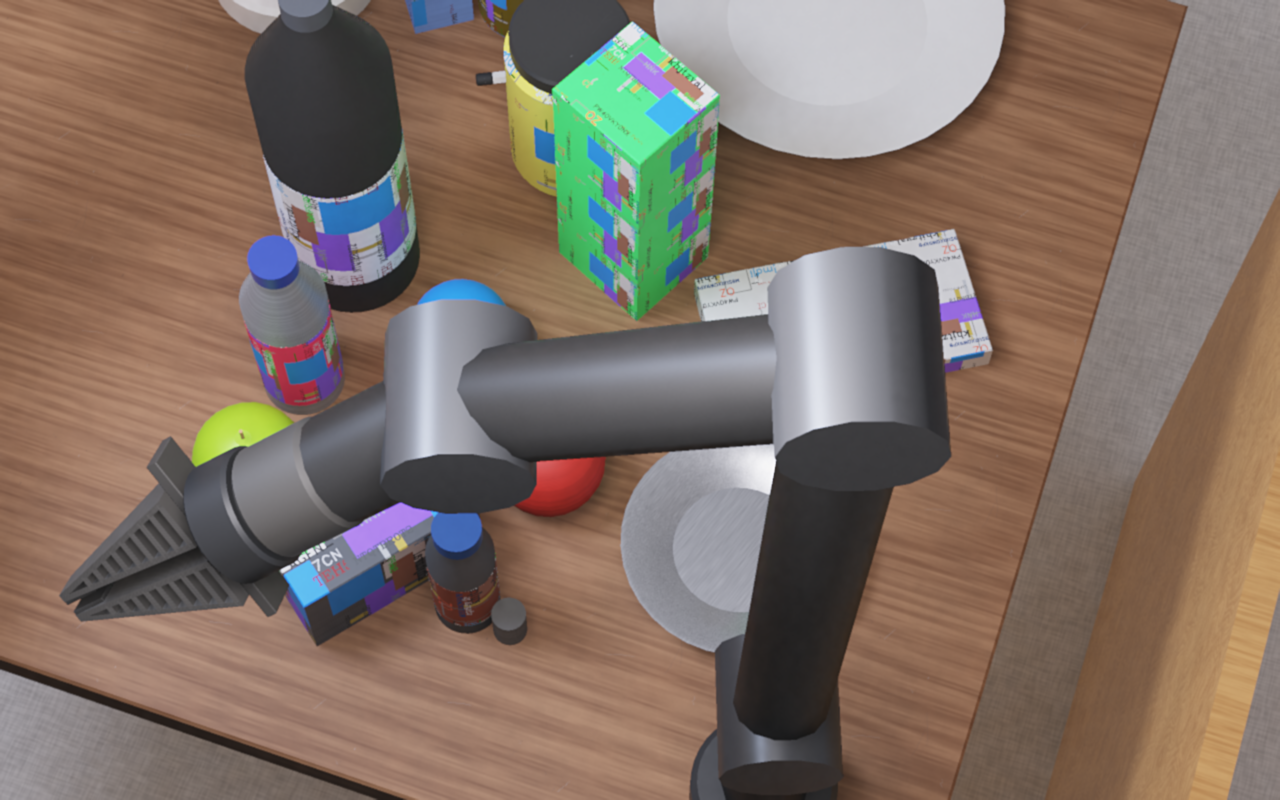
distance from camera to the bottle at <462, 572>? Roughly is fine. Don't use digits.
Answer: One hundred forty-seven centimetres.
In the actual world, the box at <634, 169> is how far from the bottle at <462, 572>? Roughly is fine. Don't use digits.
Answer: Twenty-six centimetres.
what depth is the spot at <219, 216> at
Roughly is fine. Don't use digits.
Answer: One hundred sixty-nine centimetres.
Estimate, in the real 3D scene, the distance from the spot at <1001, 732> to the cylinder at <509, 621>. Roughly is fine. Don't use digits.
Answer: Ninety-seven centimetres.
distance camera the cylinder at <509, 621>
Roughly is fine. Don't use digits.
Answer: One hundred fifty-three centimetres.
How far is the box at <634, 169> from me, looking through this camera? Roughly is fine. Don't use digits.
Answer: One hundred forty-eight centimetres.
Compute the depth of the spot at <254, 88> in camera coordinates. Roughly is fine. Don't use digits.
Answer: One hundred forty-five centimetres.
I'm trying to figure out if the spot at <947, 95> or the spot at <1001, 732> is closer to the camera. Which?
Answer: The spot at <947, 95>.
